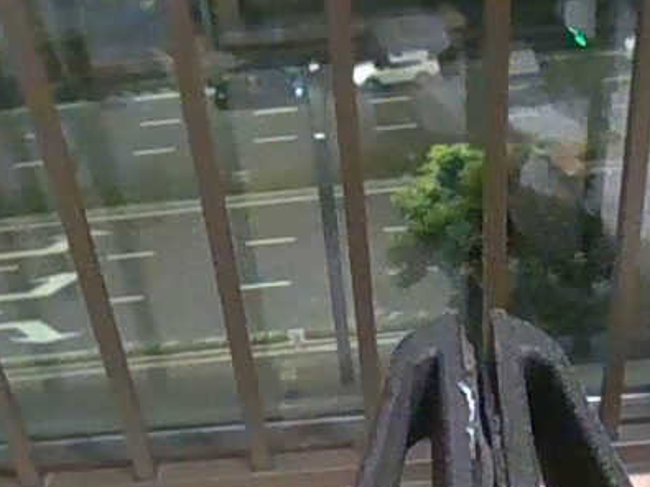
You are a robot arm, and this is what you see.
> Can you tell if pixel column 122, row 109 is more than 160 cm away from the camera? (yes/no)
no
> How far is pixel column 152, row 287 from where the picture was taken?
I'd estimate 104.3 cm.
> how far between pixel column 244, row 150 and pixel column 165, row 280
Roughly 16.4 cm in a straight line.
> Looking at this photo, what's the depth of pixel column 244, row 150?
The camera is 95.7 cm from pixel column 244, row 150.
